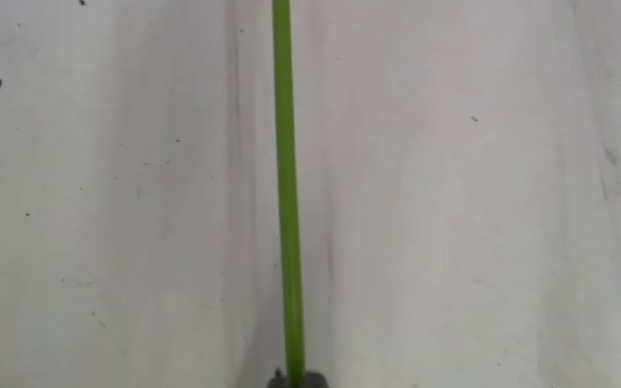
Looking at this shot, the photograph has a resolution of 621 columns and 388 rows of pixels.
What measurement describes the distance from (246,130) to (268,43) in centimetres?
3.8

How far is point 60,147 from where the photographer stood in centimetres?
20.8

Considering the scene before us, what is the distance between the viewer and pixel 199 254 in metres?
0.188

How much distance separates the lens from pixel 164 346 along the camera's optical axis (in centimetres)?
18.8

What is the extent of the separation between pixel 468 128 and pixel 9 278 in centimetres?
22.1

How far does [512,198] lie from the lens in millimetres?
162

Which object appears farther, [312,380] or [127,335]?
[127,335]

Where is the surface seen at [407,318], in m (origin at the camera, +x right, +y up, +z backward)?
(0.036, -0.043, -0.167)

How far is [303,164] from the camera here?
0.591ft

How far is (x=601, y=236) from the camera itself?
0.509 ft

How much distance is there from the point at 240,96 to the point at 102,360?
0.125 metres

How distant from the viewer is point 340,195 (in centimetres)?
17.6

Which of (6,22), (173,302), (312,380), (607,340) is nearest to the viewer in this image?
(312,380)

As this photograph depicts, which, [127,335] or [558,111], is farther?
[127,335]

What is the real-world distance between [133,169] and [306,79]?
9.0cm

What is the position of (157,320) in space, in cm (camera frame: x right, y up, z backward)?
(-6.7, -5.1, -18.9)

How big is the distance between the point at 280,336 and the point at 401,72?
0.365 ft

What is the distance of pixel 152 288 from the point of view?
19.1 centimetres

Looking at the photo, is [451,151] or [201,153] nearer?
[451,151]

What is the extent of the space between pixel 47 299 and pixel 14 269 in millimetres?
24

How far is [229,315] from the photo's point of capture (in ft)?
0.599

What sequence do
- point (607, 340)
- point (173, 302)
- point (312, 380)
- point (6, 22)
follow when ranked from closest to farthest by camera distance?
1. point (312, 380)
2. point (607, 340)
3. point (173, 302)
4. point (6, 22)

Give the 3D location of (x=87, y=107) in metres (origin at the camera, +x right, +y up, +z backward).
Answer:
(-0.111, 0.041, -0.206)
